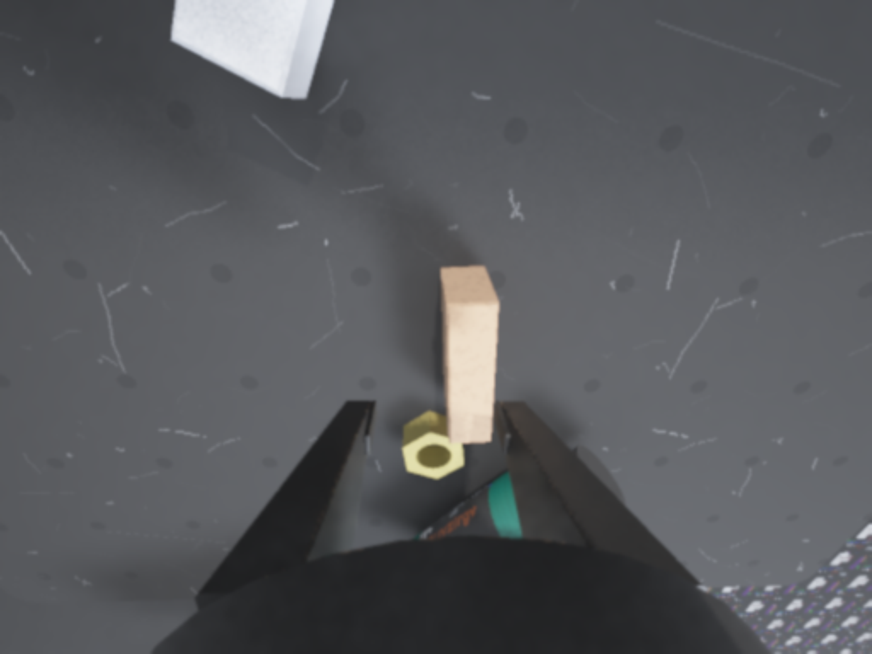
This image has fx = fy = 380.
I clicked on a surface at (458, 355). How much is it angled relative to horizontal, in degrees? About 1 degree
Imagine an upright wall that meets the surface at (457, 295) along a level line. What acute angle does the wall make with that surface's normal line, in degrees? About 89 degrees
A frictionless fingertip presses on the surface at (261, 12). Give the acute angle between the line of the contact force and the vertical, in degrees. About 0 degrees
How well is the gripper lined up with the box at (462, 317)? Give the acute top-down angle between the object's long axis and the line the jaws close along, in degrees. About 87 degrees
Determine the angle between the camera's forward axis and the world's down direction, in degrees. About 31 degrees
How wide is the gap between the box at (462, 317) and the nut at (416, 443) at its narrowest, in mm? About 12 mm
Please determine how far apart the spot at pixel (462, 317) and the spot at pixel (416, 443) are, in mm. About 75 mm
